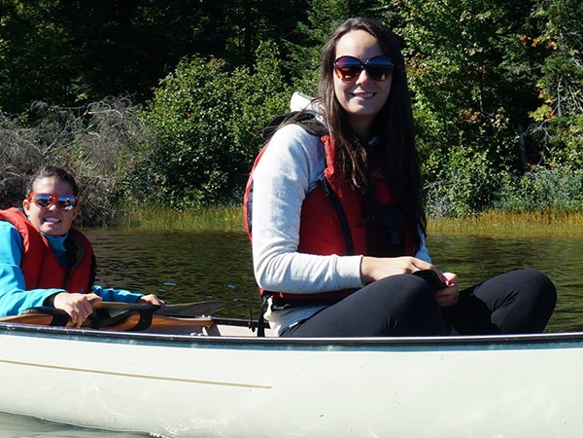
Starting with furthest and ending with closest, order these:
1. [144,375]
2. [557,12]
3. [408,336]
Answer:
[557,12] > [144,375] > [408,336]

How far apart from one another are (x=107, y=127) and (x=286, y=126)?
20.9 m

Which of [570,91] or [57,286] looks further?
[570,91]

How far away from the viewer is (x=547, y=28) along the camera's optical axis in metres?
24.1

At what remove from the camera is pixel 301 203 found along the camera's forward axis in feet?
11.7

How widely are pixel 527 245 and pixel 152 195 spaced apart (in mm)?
10869

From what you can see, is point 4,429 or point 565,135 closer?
point 4,429

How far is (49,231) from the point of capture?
15.5 ft

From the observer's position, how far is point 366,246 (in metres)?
3.74

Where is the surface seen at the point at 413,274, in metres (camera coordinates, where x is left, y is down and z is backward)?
(-0.34, 0.16, -3.50)

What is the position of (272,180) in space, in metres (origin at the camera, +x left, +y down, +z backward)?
(0.05, -0.11, -3.49)

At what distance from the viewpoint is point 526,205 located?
21221mm

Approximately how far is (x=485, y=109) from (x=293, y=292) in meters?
21.9

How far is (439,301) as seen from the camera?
12.4 ft

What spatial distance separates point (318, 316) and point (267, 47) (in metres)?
25.1

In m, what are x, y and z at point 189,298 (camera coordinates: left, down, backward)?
(0.74, 0.58, -9.00)

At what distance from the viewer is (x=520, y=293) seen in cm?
379

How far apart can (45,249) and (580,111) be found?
19.5 m

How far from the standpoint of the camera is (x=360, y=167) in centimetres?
362

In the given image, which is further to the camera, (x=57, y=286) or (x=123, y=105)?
(x=123, y=105)

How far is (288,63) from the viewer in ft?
99.8

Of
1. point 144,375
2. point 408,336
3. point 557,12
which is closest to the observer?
point 408,336

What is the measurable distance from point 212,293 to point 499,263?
12.8ft
